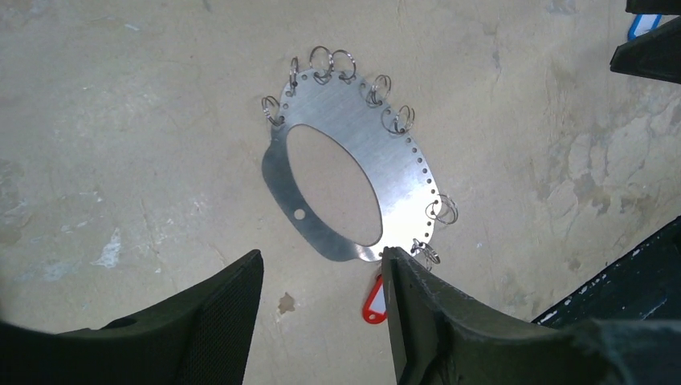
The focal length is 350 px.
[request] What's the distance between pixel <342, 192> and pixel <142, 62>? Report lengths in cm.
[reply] about 17.2 cm
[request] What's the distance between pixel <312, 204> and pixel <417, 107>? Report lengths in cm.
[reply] about 11.8 cm
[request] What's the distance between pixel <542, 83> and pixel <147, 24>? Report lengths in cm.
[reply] about 32.4 cm
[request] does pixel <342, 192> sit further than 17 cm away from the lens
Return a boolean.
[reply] true
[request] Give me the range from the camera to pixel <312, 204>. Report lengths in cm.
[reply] about 27.5 cm
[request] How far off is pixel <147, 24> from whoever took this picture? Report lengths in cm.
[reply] about 24.1 cm
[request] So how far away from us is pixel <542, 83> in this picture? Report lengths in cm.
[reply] about 30.9 cm
